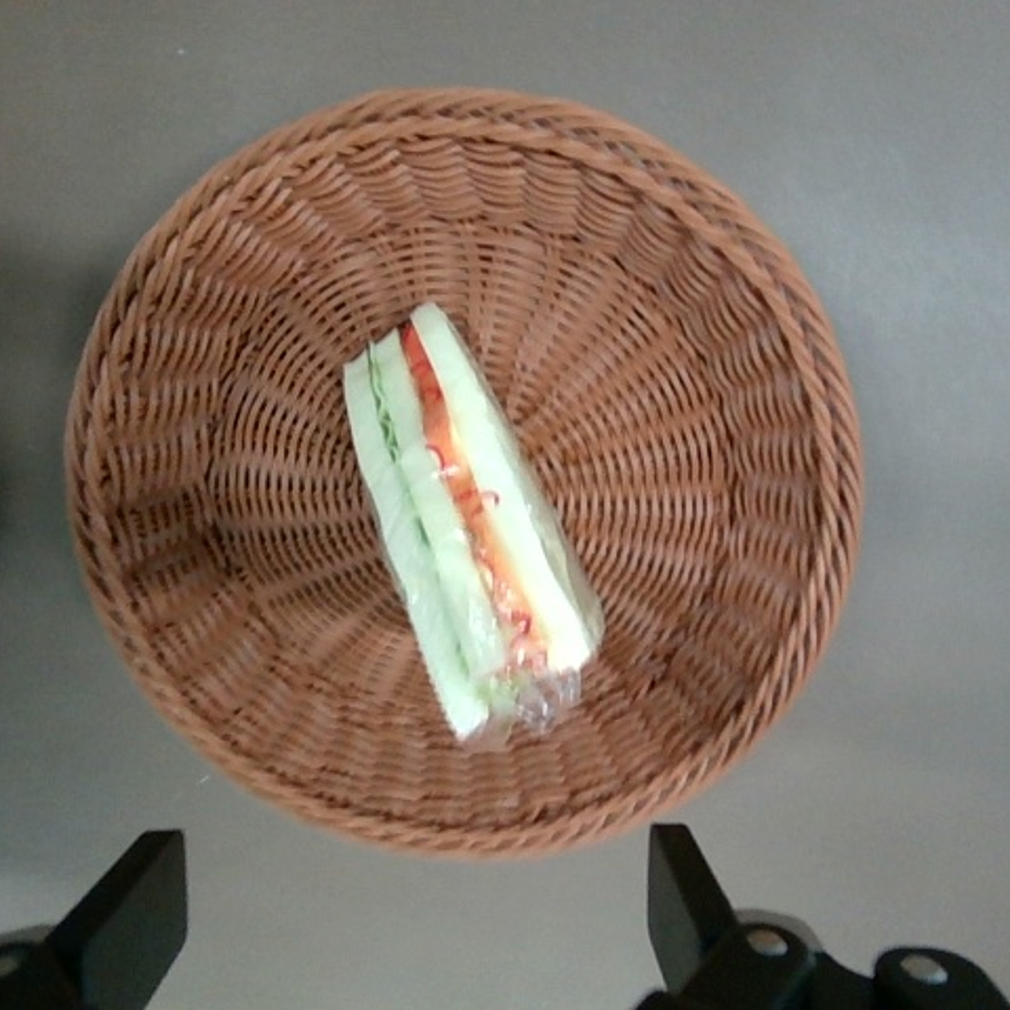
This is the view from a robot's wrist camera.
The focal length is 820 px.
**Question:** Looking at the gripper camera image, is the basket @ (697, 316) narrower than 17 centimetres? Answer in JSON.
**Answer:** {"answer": false}

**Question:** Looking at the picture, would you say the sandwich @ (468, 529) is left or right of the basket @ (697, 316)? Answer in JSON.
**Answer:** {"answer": "left"}

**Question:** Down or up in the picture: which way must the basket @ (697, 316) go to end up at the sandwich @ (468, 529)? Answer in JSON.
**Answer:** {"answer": "down"}

